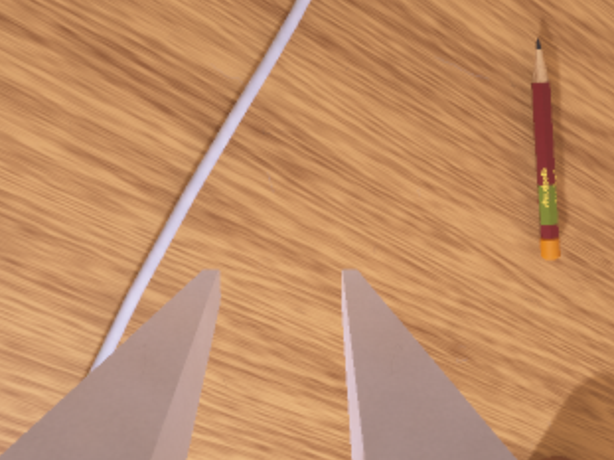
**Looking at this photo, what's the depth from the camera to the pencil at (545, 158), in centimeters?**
~30.2 cm

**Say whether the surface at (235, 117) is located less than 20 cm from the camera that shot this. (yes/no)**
No

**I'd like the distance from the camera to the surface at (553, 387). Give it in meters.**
~0.336 m

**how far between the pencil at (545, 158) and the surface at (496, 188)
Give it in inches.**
~1.1 in

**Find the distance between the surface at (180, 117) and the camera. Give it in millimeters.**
~257 mm

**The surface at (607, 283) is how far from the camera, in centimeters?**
~33.6 cm

